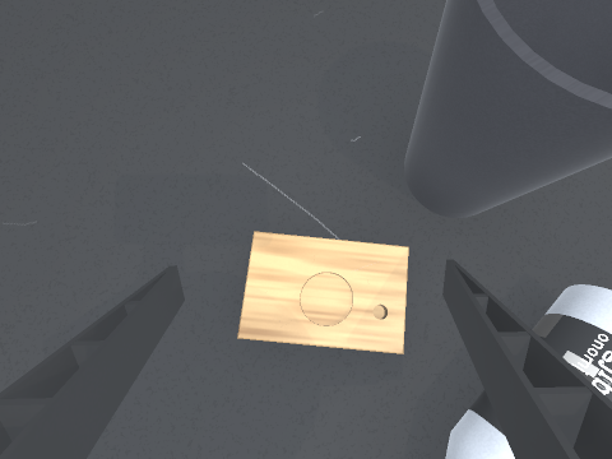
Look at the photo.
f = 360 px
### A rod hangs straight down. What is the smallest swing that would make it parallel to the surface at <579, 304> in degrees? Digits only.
19

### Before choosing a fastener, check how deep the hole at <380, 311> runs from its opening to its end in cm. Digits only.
0.8

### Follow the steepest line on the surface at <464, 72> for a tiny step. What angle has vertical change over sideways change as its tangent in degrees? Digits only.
85

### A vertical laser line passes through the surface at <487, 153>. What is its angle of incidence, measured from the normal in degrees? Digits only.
84

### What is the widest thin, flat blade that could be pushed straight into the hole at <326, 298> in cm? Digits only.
2.1

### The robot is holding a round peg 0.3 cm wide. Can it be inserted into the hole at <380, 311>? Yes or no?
yes

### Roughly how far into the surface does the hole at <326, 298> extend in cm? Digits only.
0.4

